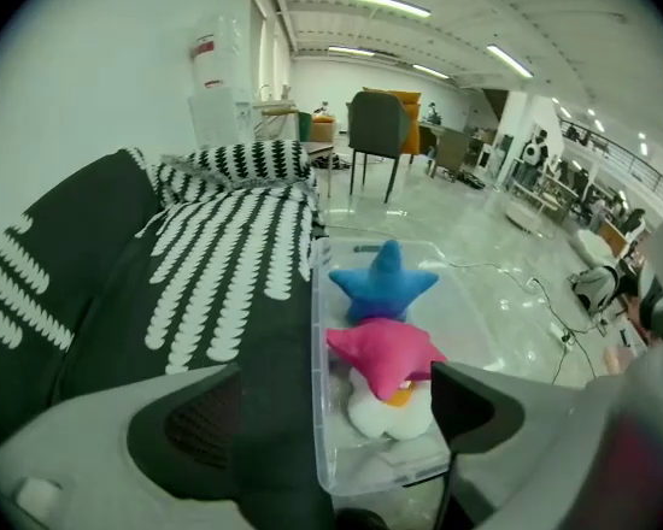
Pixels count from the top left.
Estimate depth: the spot at column 464, row 175.
(1) 2404 mm
(2) 1109 mm
-> 1
Measure how far the spot at column 216, row 186 and the spot at column 464, row 175 are from each other.
(1) 3396 mm
(2) 1996 mm
(3) 5776 mm
(4) 1174 mm
-> 1
What's the distance to the spot at column 307, row 174 from the camera position?
(1) 308 mm
(2) 155 mm
(3) 611 mm
-> 3
Tell me the distance from the viewpoint to the spot at column 432, row 293.
(1) 5858 mm
(2) 1277 mm
(3) 2735 mm
(4) 596 mm
-> 4
what is distance of the spot at column 216, row 186 to the camera
(1) 805 mm
(2) 567 mm
(3) 281 mm
(4) 399 mm
-> 2
Is the distance from the camera to the spot at column 262, row 337 smaller than the distance from the camera to the spot at column 492, row 355?
(1) No
(2) Yes
-> 2
How far back from the lens is the spot at column 443, row 399?
(1) 317 mm
(2) 74 mm
(3) 153 mm
(4) 657 mm
-> 2
How much distance lies between the spot at column 432, row 293 and the spot at column 307, row 174, point to point?
(1) 323 mm
(2) 168 mm
(3) 619 mm
(4) 1187 mm
-> 3
